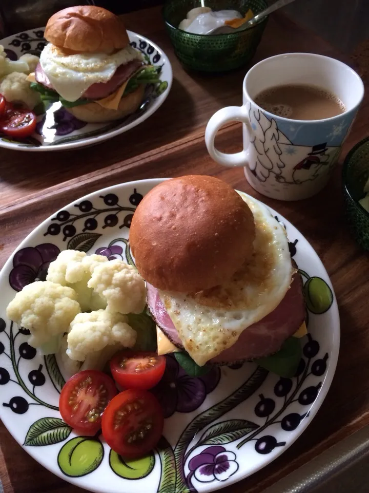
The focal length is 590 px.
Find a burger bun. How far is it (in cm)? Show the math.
Pixel: (86, 30)
Edge pixels: (46, 26), (127, 35)
Apparent size = √((127 - 46)² + (35 - 26)²) = 81 px
Physical size ≈ 7.6 cm
Distance = focal length × physical size / apparent size = 590 × 7.6 / 81 = 55.4 cm
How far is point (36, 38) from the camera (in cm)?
65.6
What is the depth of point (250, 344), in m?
0.366
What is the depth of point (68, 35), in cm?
54.6
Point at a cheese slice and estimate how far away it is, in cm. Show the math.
Pixel: (172, 348)
Edge pixels: (157, 344), (307, 331)
Apparent size = √((307 - 157)² + (344 - 331)²) = 151 px
Physical size ≈ 9.3 cm
Distance = focal length × physical size / apparent size = 590 × 9.3 / 151 = 36.3 cm
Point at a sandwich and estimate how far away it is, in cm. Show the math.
Pixel: (216, 272)
Edge pixels: (160, 184), (295, 363)
Apparent size = √((295 - 160)² + (363 - 184)²) = 224 px
Physical size ≈ 13.4 cm
Distance = focal length × physical size / apparent size = 590 × 13.4 / 224 = 35.3 cm
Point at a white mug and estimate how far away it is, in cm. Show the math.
Pixel: (288, 139)
Edge pixels: (251, 185), (334, 59)
Apparent size = √((334 - 251)² + (185 - 59)²) = 151 px
Physical size ≈ 11.0 cm
Distance = focal length × physical size / apparent size = 590 × 11.0 / 151 = 43.0 cm
